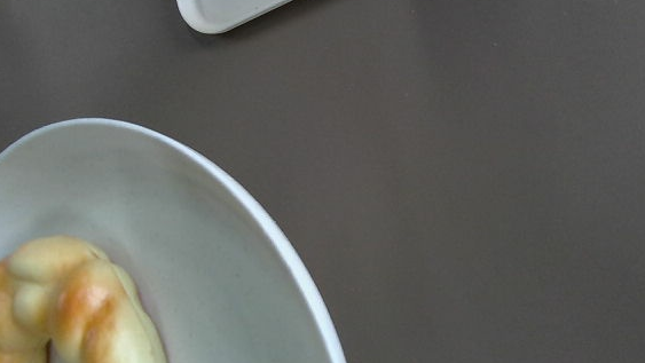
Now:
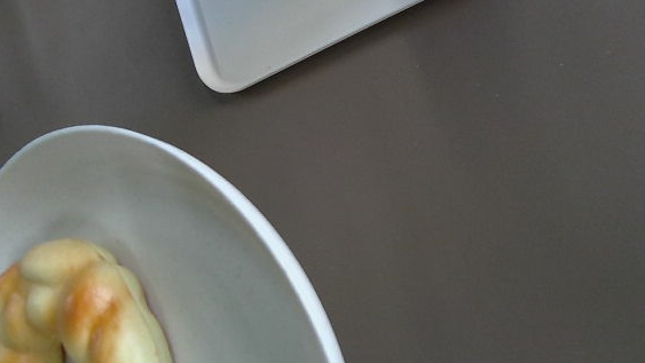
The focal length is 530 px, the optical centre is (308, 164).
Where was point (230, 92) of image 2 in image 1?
[215, 33]
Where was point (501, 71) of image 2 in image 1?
[502, 16]
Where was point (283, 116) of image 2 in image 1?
[270, 59]
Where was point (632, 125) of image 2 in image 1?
[637, 76]
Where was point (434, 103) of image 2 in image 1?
[430, 49]
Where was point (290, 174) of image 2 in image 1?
[274, 121]
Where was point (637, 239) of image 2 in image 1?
[633, 196]
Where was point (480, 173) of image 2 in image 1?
[474, 124]
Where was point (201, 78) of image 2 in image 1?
[183, 16]
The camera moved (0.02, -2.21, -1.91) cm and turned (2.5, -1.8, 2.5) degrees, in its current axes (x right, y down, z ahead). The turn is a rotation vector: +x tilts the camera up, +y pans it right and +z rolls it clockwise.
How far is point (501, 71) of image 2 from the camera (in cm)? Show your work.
Same point in image 1: (502, 16)
Lens distortion: small
Without the rotation = (502, 16) rotated by (-2.5, 1.8, -2.5) degrees = (513, 30)
Shift in y = 30 - 71 = -41 px
Pixels from centre = 30 - 164 = -134 px
Depth = (focal length * move down - pixels from centre * move ahead) / shift = (530 * (-2.21) - (-134) * (-1.91)) / (-41) = (-1171.3 - 255.94) / (-41) = -1427.24 / (-41) = 34.8 cm
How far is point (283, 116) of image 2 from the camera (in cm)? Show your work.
Same point in image 1: (270, 59)
Lens distortion: small
Without the rotation = (270, 59) rotated by (-2.5, 1.8, -2.5) degrees = (283, 84)
Shift in y = 84 - 116 = -32 px
Pixels from centre = 84 - 164 = -80 px
Depth = (focal length * move down - pixels from centre * move ahead) / shift = (530 * (-2.21) - (-80) * (-1.91)) / (-32) = (-1171.3 - 152.8) / (-32) = -1324.1 / (-32) = 41.4 cm
